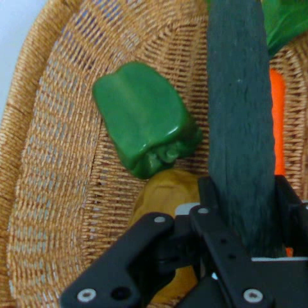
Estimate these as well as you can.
- Determine whether the green pepper at (145, 119) is narrower than 4 inches. Write 1 for yes and 0 for no.
- 1
- If you measured the green pepper at (145, 119) with a tape, what would you get along its longest side? Reply in plain English.
- Around 3.2 inches, longest side.
- What's the depth of the green pepper at (145, 119) in this frame? Reply in plain English.
- Looks like 10.5 inches.
